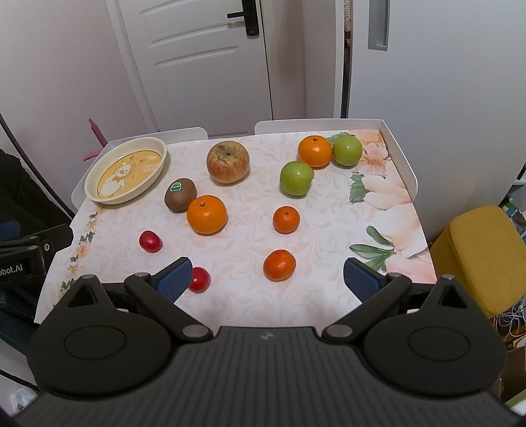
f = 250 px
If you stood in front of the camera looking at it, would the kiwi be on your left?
no
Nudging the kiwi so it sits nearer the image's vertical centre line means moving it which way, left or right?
right
